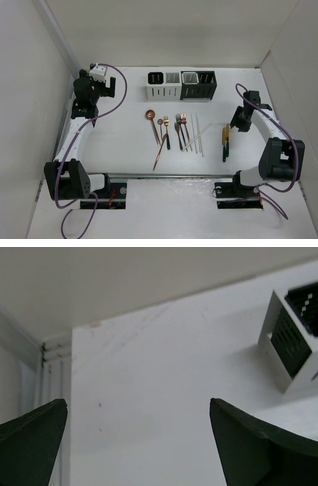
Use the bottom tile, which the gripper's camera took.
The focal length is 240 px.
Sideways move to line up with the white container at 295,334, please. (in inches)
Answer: 8.1 inches right or so.
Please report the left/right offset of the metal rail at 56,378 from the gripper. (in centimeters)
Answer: It comes to 18.7 centimeters left.
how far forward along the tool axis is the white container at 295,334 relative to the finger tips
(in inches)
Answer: 6.4 inches more.
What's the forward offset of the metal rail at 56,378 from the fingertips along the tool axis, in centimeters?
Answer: I'd say 24.6 centimeters.
